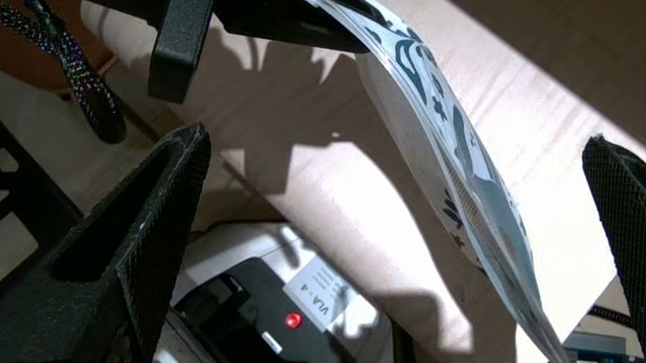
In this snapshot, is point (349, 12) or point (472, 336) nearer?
point (349, 12)

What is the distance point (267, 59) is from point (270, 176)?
0.321ft

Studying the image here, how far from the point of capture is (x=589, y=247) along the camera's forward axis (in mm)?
323

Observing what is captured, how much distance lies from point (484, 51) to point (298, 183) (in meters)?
0.176

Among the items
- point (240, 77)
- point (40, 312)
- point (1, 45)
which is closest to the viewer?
point (40, 312)

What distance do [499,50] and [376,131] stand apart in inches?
4.52

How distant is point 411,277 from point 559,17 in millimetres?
231

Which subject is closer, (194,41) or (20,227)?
(194,41)

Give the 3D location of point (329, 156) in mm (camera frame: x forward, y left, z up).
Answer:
(372, -6, 20)

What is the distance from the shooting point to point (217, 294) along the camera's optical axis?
90.9 cm

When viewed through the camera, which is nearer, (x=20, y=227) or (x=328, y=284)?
(x=20, y=227)

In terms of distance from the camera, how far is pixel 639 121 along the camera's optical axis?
0.337m

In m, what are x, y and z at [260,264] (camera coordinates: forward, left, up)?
(0.887, 0.108, -0.143)

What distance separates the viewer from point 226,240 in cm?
90.9

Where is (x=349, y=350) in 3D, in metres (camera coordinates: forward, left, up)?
(0.839, -0.047, -0.282)

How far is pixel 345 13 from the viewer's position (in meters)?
0.218

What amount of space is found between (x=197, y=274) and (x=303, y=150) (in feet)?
1.966

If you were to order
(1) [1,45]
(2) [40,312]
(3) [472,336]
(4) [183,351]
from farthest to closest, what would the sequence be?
(1) [1,45]
(4) [183,351]
(3) [472,336]
(2) [40,312]

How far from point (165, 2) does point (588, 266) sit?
0.299 meters

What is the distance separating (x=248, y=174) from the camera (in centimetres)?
38.6

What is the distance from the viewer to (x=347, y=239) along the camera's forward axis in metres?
0.359

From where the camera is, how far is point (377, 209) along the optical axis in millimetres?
357

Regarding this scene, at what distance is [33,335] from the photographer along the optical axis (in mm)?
66
